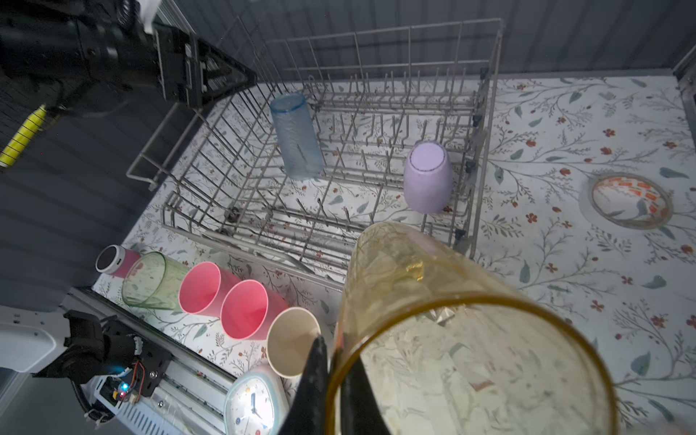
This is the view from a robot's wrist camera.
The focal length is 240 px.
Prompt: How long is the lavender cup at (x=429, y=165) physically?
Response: 0.111 m.

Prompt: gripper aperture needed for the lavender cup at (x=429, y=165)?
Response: 0.067 m.

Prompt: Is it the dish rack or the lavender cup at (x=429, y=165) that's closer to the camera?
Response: The lavender cup.

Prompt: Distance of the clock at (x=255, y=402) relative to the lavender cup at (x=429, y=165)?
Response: 0.414 m.

